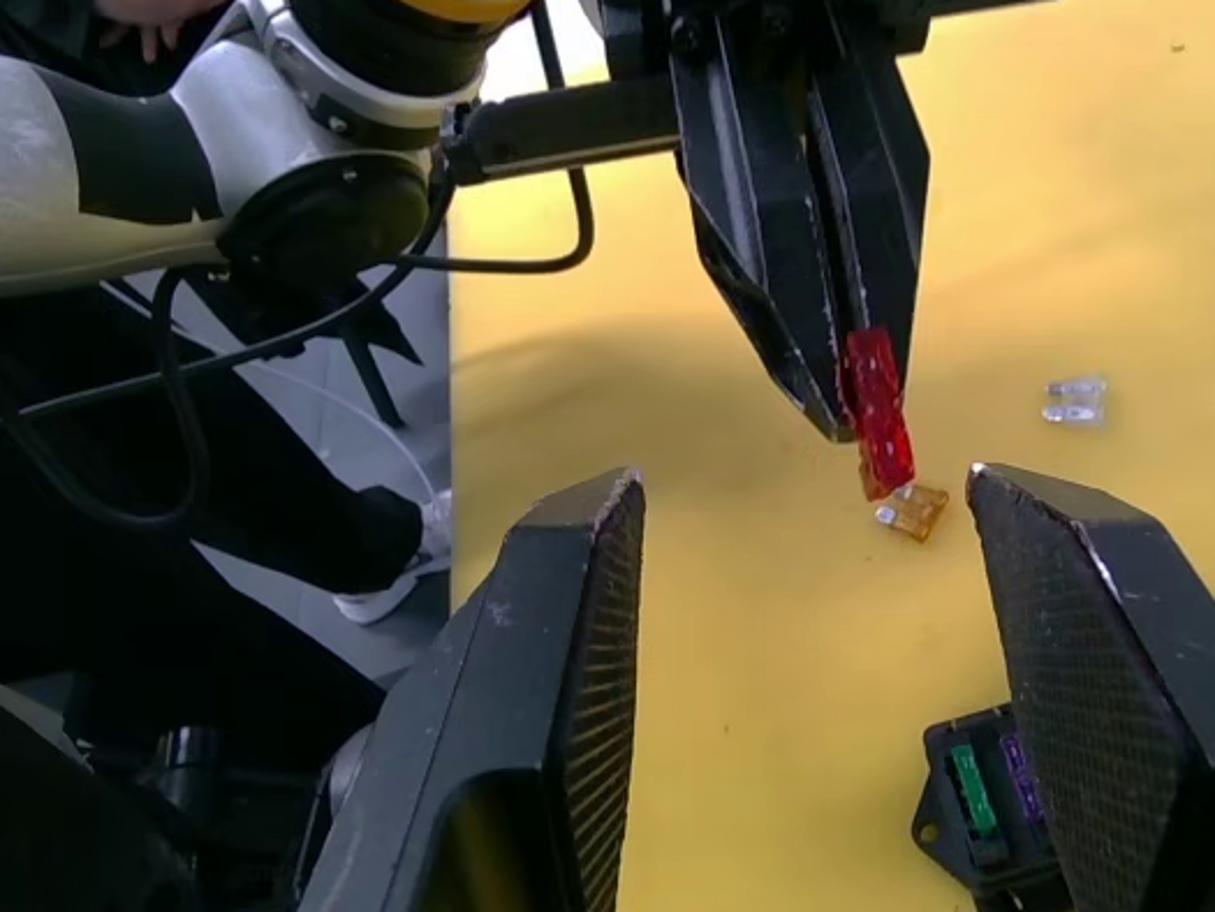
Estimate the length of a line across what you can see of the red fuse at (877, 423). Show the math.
Actual span ≈ 2.1 cm
Opposite edges: (860, 332), (891, 491)
Span in pixels = √((891 − 860)² + (491 − 332)²) = 162 px
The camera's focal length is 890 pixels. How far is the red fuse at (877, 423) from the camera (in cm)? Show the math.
Depth = focal length × actual span / span in pixels = 890 × 2.1 / 162 = 11.5 cm
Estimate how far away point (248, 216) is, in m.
0.269
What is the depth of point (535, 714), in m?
0.060
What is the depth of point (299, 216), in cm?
27.1
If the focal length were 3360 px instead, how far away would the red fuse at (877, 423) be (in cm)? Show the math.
Depth = focal length × actual span / span in pixels = 3360 × 2.1 / 162 = 43.6 cm
